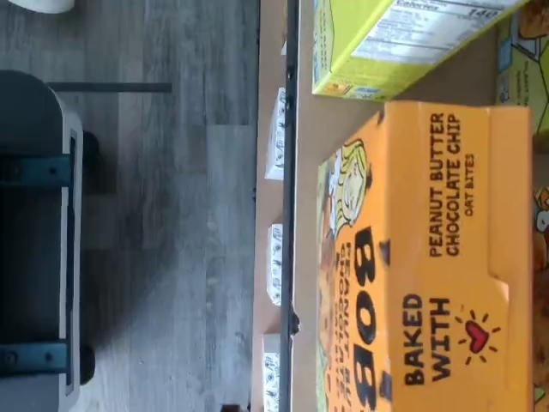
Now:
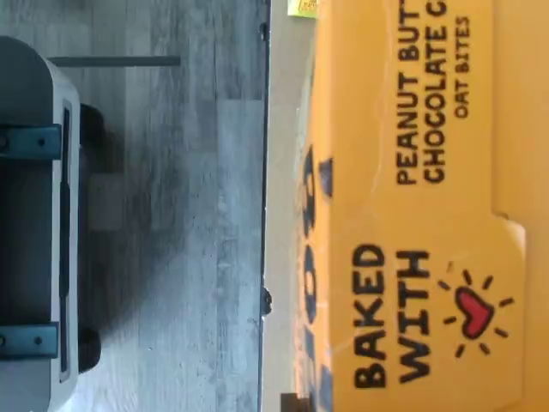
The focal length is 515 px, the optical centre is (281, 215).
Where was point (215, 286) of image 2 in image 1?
[204, 301]
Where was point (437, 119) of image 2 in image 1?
[454, 216]
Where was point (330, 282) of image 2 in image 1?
[389, 319]
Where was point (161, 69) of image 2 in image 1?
[153, 96]
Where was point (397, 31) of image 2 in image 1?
[429, 162]
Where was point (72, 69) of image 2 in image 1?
[67, 94]
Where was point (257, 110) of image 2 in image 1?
[244, 135]
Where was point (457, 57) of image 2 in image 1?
[466, 178]
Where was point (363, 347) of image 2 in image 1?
[410, 359]
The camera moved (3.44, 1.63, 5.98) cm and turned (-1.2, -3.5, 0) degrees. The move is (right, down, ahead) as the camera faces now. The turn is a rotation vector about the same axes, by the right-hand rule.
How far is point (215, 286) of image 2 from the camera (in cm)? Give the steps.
In image 1: (204, 301)
Lens distortion: small
With the camera's turn undone = (204, 301) rotated by (1.2, 3.5, 0) degrees = (236, 289)
Disparity in x = 236 - 215 = 21 px
Pixels from centre = 236 - 281 = -45 px
Depth = (focal length * move right - pixels from centre * move ahead) / disparity = (515 * 3.44 - (-45) * 5.98) / 21 = (1771.6 - (-269.1)) / 21 = 2040.7 / 21 = 97.2 cm
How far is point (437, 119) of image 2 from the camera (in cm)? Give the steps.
In image 1: (454, 216)
Lens distortion: small
With the camera's turn undone = (454, 216) rotated by (1.2, 3.5, 0) degrees = (490, 205)
Disparity in y = 205 - 119 = 86 px
Pixels from centre = 205 - 215 = -10 px
Depth = (focal length * move down - pixels from centre * move ahead) / disparity = (515 * 1.63 - (-10) * 5.98) / 86 = (839.45 - (-59.8)) / 86 = 899.25 / 86 = 10.5 cm
